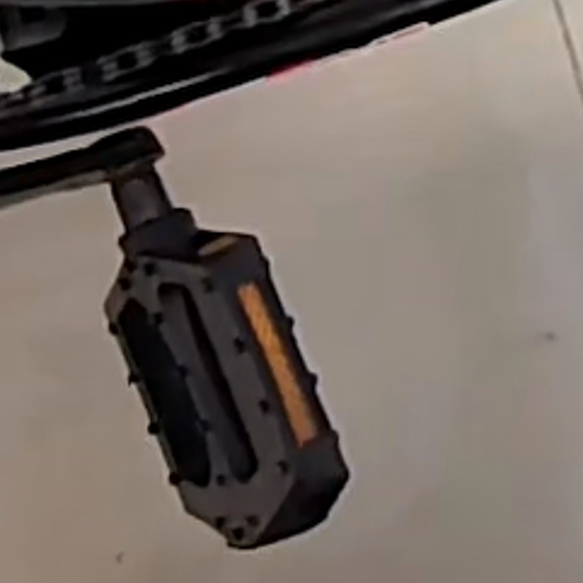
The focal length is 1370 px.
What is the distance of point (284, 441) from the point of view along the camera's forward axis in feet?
1.113

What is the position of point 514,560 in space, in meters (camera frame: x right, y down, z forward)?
(0.111, 0.134, 0.682)

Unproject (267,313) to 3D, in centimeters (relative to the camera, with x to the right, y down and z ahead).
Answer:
(-0.6, 0.6, 35.1)

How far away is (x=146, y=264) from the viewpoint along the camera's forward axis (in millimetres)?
374

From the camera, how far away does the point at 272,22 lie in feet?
1.510

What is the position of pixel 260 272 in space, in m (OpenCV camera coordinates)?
(-0.008, -0.005, 0.352)

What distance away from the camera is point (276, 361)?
34.2cm

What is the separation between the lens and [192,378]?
0.375 meters

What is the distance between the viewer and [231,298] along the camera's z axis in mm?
340

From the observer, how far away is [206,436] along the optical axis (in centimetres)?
37.7

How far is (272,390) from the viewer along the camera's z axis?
0.338m

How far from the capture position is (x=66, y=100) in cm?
43.7
